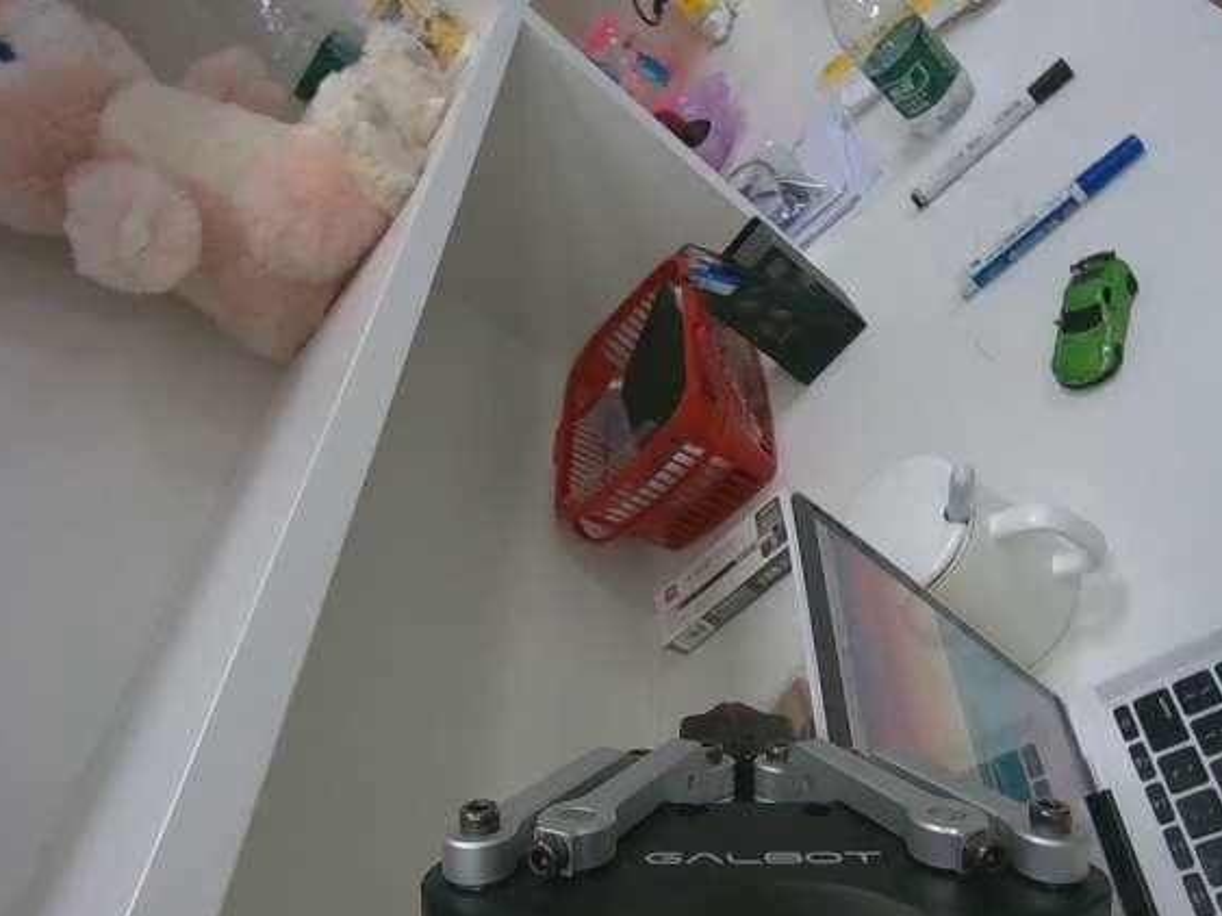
Depth reading at the green label located at x=912, y=66 (centimetres)? Leave out the unit. 69.8
how wide the green label located at x=912, y=66 is (centimetres)? Leave out the unit. 6.8
